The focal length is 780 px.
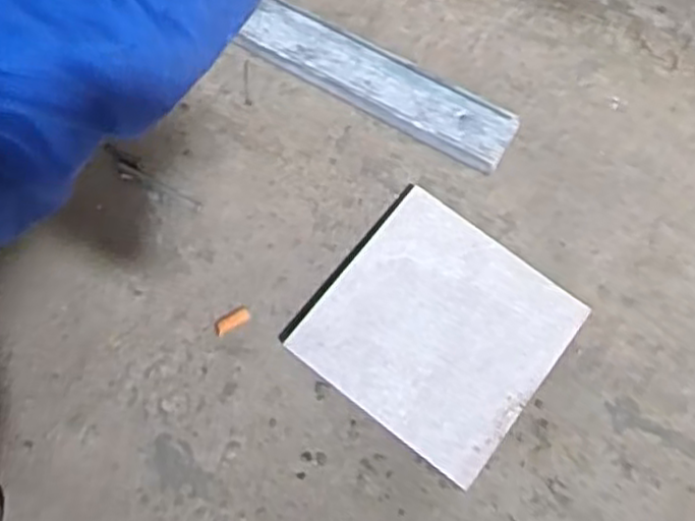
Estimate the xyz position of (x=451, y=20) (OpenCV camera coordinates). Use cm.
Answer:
(8.4, -19.4, 62.6)

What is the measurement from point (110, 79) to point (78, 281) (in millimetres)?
313

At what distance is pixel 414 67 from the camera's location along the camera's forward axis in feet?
1.992

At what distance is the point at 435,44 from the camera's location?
24.32 inches

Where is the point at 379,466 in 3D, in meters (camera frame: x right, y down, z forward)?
(0.021, 0.138, 0.531)

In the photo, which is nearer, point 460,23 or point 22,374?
point 22,374

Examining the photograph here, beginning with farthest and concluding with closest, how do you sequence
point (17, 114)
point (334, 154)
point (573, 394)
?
point (334, 154) > point (573, 394) > point (17, 114)

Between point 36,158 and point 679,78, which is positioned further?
point 679,78

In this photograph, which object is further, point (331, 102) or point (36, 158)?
point (331, 102)

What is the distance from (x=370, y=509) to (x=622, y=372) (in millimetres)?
195

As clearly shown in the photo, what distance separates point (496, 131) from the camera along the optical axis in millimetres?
588

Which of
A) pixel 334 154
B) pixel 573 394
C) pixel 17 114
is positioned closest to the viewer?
pixel 17 114

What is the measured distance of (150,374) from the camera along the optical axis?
0.544m

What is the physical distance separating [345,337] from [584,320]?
0.545 feet

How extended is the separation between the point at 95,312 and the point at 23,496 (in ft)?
0.419

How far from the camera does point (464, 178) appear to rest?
0.585 metres

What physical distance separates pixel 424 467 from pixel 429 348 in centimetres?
7.9

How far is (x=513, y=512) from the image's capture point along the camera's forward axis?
0.519m

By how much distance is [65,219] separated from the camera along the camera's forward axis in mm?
584

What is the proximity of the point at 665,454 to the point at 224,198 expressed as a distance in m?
0.356

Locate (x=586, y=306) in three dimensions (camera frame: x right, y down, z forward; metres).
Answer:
(0.166, 0.032, 0.545)

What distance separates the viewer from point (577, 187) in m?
0.581

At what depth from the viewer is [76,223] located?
0.581 meters
